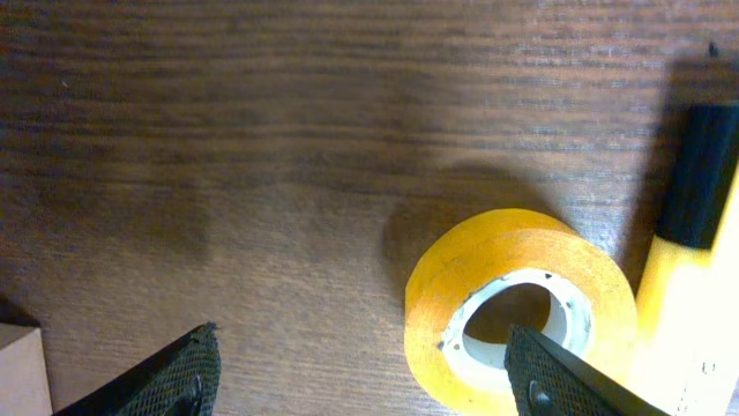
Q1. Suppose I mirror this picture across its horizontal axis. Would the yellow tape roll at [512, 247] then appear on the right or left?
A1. right

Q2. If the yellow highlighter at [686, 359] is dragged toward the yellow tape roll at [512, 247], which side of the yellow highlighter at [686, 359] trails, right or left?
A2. right

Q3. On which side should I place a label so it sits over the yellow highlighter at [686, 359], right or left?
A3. right

